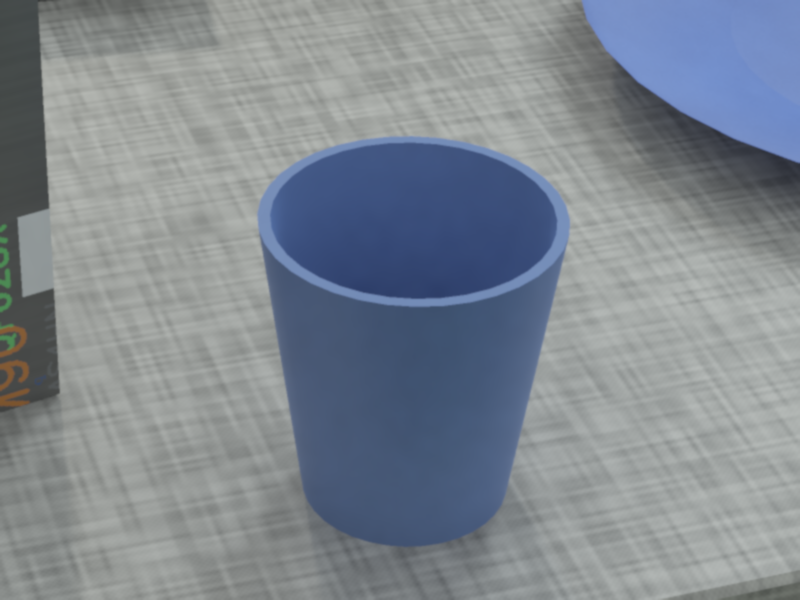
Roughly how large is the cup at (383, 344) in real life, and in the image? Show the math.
Physical size ≈ 9.8 cm
Edges: (338, 529), (434, 138)
Size in pixels = √((434 - 338)² + (529 - 138)²) = 403 px
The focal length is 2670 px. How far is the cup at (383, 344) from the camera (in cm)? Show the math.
Distance from the camera = focal length × physical size / size in pixels = 2670 × 9.8 / 403 = 64.9 cm
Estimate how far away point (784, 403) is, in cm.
70.2
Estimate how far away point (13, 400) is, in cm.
68.9
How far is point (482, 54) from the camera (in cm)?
85.1
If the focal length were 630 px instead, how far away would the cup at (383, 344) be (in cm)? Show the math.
Distance from the camera = focal length × physical size / size in pixels = 630 × 9.8 / 403 = 15.3 cm
